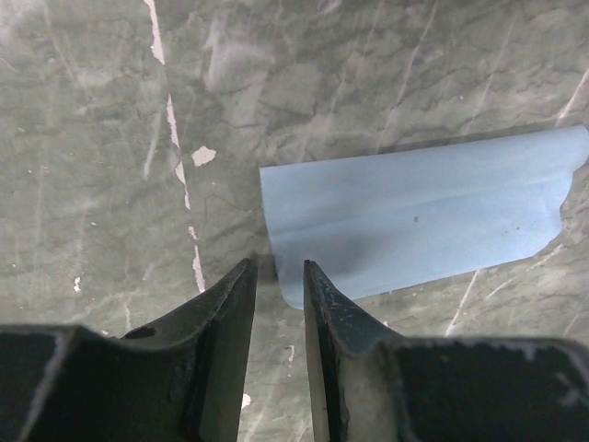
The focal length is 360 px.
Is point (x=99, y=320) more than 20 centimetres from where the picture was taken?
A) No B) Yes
A
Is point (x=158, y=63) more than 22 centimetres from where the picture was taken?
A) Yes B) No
B
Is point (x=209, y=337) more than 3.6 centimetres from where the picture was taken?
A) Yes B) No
A
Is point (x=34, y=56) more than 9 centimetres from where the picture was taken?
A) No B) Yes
B
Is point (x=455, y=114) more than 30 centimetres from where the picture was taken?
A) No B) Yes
A
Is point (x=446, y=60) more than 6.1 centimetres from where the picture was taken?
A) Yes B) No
A
